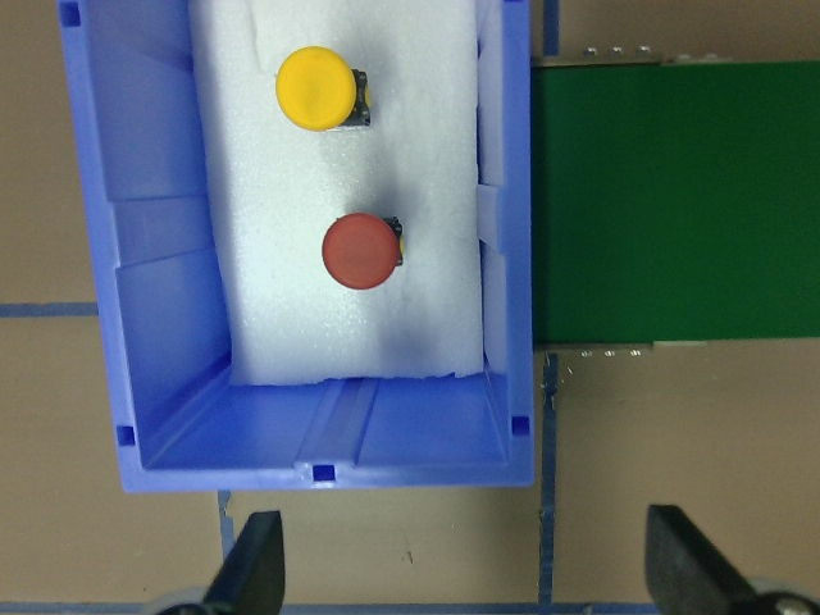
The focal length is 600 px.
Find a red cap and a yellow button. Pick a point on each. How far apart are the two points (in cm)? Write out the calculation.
Red cap: at (360, 246), depth ≈ 30.3 cm
Yellow button: at (314, 80), depth ≈ 28.5 cm
Offset in the image plane ≈ 8.0 cm
Depth offset = 30.3 - 28.5 = 1.8 cm
Total distance = √(offset in the image plane² + depth offset²) = √(8.0² + 1.8²) = 8.2 cm
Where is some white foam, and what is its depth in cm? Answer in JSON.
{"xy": [283, 180], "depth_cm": 37.2}
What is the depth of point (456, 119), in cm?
36.1
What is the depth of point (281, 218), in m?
0.377
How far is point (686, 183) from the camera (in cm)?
33.7
